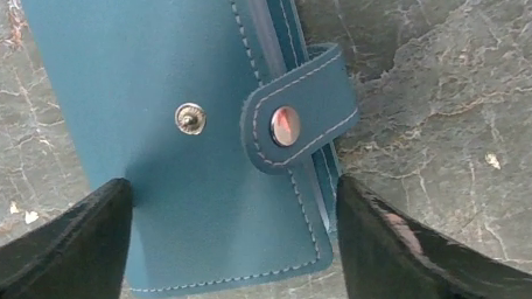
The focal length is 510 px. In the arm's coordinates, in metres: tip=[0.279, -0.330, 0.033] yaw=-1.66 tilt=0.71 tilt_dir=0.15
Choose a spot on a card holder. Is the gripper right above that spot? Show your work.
Card holder: pixel (210, 105)
Going straight down, the gripper lands at: (231, 190)
Offset right in the image ≈ -0.001 m
Offset up in the image ≈ 0.028 m
Image right, in the arm's axes = (cos(yaw), sin(yaw)) = (cos(-1.66), sin(-1.66)) = (-0.089, -0.996)
Image up, in the arm's axes = (-sin(yaw), cos(yaw)) = (0.996, -0.089)
Move = offset right × image right + offset up × image up = -0.001 × (-0.089, -0.996) + 0.028 × (0.996, -0.089) = (0.028, -0.001) m
New position = tip + move = (0.279, -0.330) + (0.028, -0.001) = (0.307, -0.331) m
Distance to move = √(0.028² + (-0.001)²) = 0.028 m
Lined up (within 0.02 m)? 0.028 ≥ 0.02, so no
